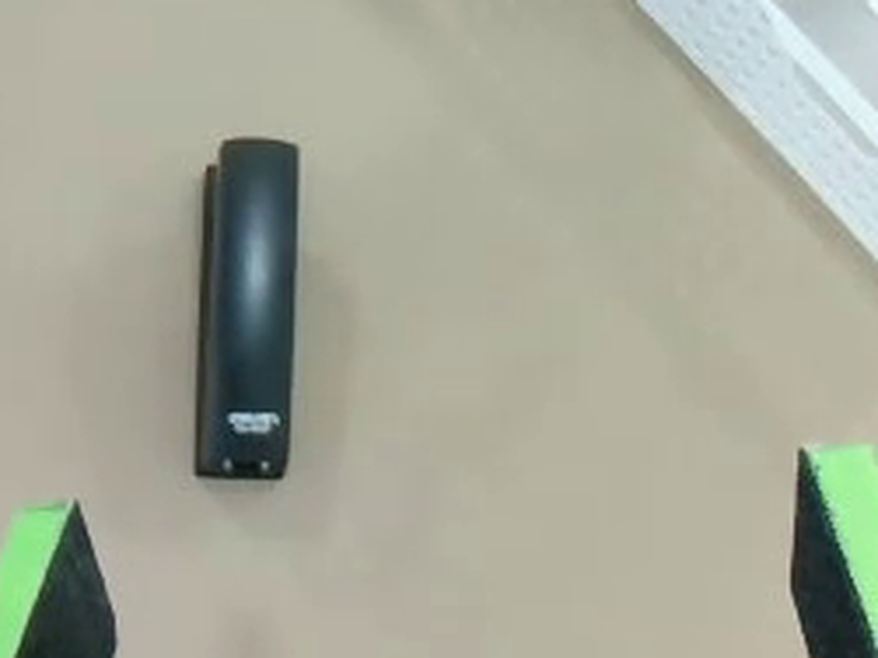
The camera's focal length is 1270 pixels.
Is the stapler's width bigger than 0.7in? (yes/no)
yes
Can you estimate how long the stapler is?
I'd put the stapler at 4.6in.
How far back from the lens is the stapler?
About 16.6in from the camera.
